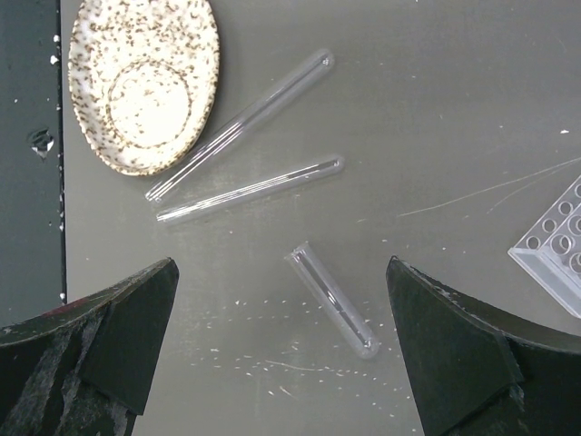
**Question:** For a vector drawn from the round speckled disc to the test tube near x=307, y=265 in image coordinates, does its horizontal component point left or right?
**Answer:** right

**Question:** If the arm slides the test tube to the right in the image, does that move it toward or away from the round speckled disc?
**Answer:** away from

